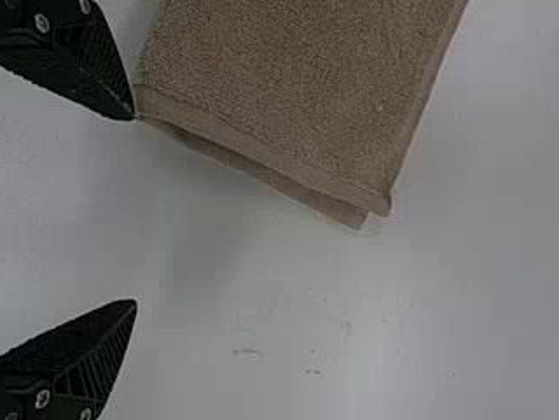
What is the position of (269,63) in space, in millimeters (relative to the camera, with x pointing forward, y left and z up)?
(218, 5, 84)

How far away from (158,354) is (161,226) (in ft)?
0.250

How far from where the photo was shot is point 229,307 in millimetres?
233

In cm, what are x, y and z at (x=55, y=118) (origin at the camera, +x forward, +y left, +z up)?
(19.9, 11.8, 4.8)

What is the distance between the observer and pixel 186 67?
7.98 inches

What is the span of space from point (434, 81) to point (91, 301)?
0.830ft

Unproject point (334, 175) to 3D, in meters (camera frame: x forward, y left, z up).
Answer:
(0.231, -0.034, 0.021)

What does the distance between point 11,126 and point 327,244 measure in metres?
0.188

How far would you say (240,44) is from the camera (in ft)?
0.696

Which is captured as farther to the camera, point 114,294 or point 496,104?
point 496,104

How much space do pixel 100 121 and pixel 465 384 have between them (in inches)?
12.19

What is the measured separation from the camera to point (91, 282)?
0.212 meters

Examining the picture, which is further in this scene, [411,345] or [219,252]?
[411,345]

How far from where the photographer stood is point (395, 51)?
0.239 metres

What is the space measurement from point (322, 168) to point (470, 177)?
4.65 inches

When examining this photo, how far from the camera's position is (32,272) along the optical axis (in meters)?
0.203

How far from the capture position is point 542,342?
0.302 m

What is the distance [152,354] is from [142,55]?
0.555ft

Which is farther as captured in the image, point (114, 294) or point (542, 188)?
point (542, 188)

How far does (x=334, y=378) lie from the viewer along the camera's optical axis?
256 mm

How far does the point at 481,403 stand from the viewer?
0.957 feet
